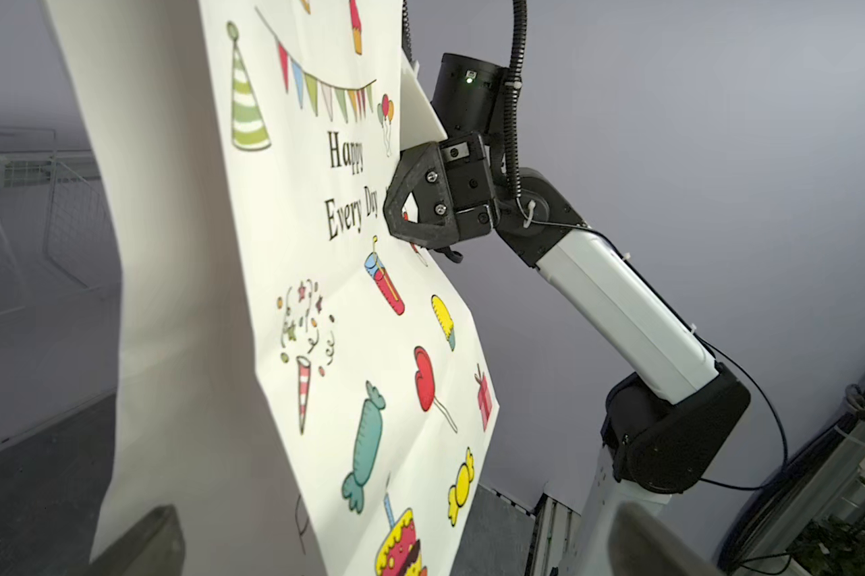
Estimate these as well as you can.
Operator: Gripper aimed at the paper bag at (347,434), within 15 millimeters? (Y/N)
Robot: N
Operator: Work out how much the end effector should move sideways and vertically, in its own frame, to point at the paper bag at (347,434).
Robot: 13 millimeters to the left, 30 millimeters down
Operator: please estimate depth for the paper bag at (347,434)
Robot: 157 millimeters
